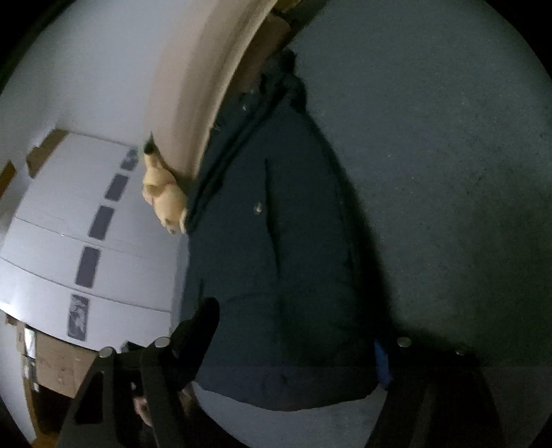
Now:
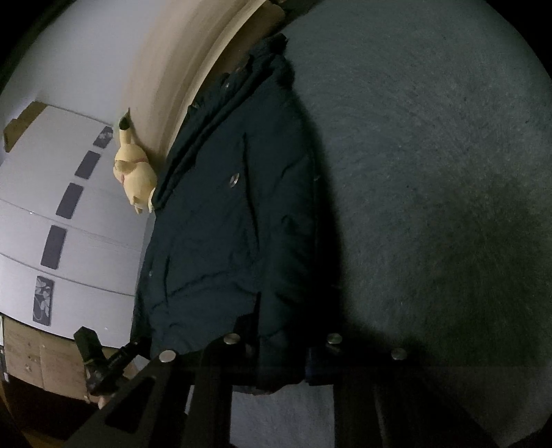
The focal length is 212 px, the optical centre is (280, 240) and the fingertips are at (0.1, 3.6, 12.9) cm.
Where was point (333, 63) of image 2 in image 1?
[343, 81]
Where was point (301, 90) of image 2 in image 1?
[315, 112]
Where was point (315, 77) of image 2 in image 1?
[327, 97]
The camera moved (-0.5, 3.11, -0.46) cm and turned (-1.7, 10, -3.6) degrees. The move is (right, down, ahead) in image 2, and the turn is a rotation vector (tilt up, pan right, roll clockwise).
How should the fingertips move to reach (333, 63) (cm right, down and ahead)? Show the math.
In image 1: (343, 81)
Lens distortion: too large to triangulate
Estimated depth ≈ 14.0 cm
Right of the camera ≈ 4.9 cm
Down from the camera ≈ -16.4 cm
From the fingertips = (right, down, depth) - fingertips = (4.9, -16.4, 14.0) - (0.1, 3.6, 12.9) = (4.8, -20.0, 1.1) cm
Is that point where the fingertips would close? no
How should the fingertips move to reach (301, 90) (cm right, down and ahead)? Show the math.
In image 1: (315, 112)
Lens distortion: too large to triangulate
Estimated depth ≈ 16.7 cm
Right of the camera ≈ 2.0 cm
Down from the camera ≈ -14.6 cm
From the fingertips = (right, down, depth) - fingertips = (2.0, -14.6, 16.7) - (0.1, 3.6, 12.9) = (1.9, -18.2, 3.8) cm
Is that point where the fingertips would close? no
